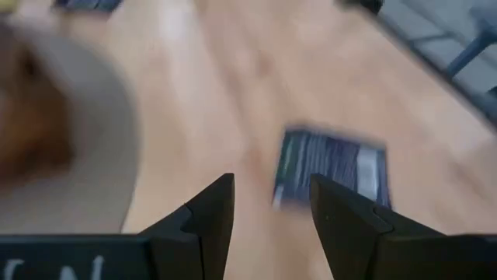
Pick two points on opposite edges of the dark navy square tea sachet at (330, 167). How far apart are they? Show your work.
Physical span ~ 7.6 cm
Edge pixels: (278, 167), (386, 168)
Span in the image = sqrt((386 - 278)**2 + (168 - 167)**2) = 108 px
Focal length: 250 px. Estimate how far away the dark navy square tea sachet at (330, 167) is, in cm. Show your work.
Depth = focal length * physical span / span in the image = 250 * 7.6 / 108 = 17.6 cm
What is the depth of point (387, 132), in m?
0.194
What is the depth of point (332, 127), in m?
0.193
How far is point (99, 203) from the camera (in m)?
0.147
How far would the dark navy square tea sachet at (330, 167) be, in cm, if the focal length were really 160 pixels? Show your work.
Depth = focal length * physical span / span in the image = 160 * 7.6 / 108 = 11.3 cm
